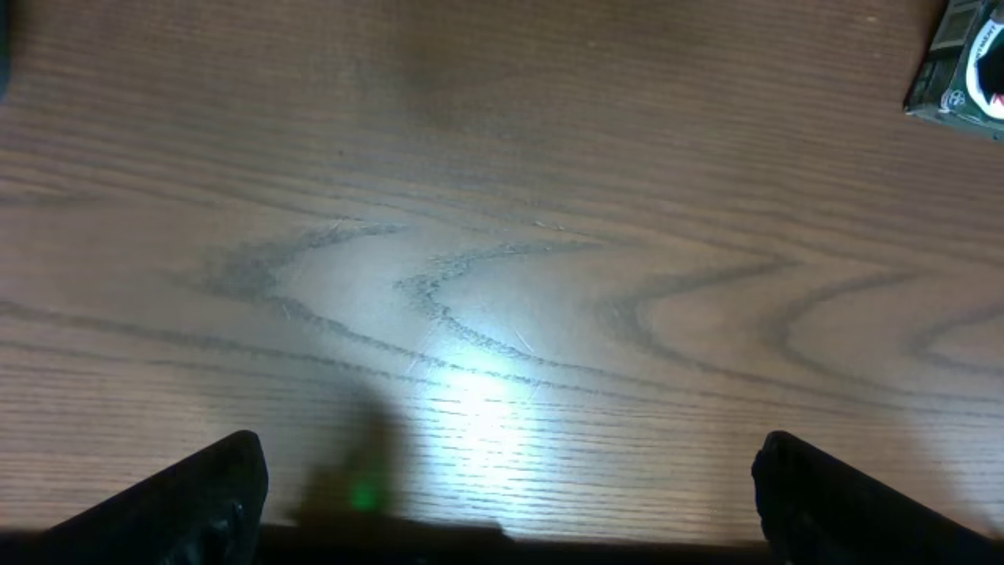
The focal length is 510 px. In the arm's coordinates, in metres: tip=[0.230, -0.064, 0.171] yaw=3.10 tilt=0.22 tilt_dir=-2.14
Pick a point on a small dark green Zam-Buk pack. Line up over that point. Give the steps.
Small dark green Zam-Buk pack: at (957, 93)
Spot straight below the gripper: (464, 257)
Offset right in the picture ≈ 0.244 m
Offset up in the picture ≈ 0.086 m
Picture right, in the arm's axes = (cos(yaw), sin(yaw)) = (cos(3.10), sin(3.10)) = (-0.999, 0.042)
Picture up, in the arm's axes = (-sin(yaw), cos(yaw)) = (-0.042, -0.999)
Move = offset right × picture right + offset up × picture up = 0.244 × (-0.999, 0.042) + 0.086 × (-0.042, -0.999) = (-0.247, -0.076) m
New position = tip + move = (0.230, -0.064) + (-0.247, -0.076) = (-0.017, -0.140) m
Distance to move = √((-0.247)² + (-0.076)²) = 0.258 m
Lined up before the move (within 0.02 m)? 0.258 ≥ 0.02, so no
